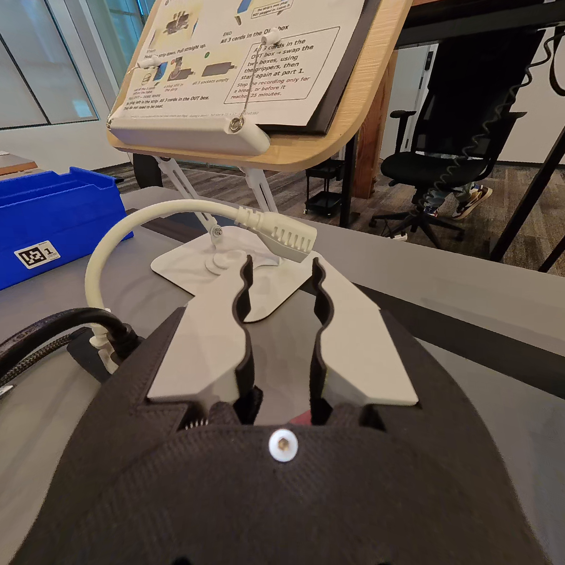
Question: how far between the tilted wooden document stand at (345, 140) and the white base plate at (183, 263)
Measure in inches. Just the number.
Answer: 11

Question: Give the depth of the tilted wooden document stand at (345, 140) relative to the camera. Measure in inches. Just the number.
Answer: 6

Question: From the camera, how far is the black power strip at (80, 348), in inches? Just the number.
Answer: 8

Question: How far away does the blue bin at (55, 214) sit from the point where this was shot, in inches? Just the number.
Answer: 14

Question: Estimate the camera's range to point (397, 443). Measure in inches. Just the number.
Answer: 2

